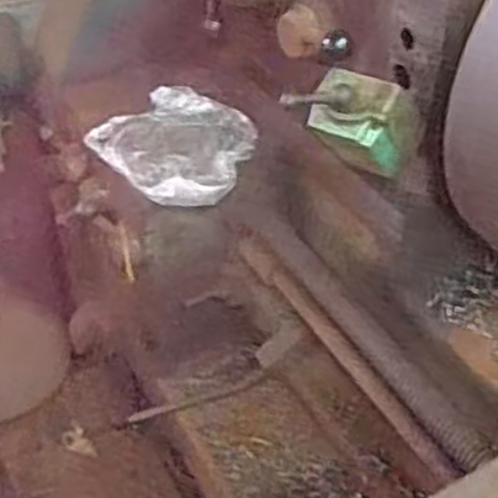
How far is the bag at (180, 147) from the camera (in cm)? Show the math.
Endpoints: (111, 117), (215, 205)
Real size ≈ 19.2 cm
Apparent size = √((215 - 111)² + (205 - 117)²) = 136 px
Focal length ≈ 810 px
Depth = focal length · real size / apparent size = 810 · 19.2 / 136 = 114.4 cm
